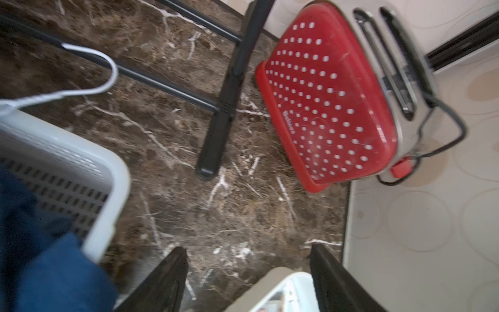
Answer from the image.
Could you work out how far sideways the hand needs to shift to line up with the basket at pixel (75,174)? No need to be exact.
Left by 24 cm
depth of the basket at pixel (75,174)
No need to be exact.
24 cm
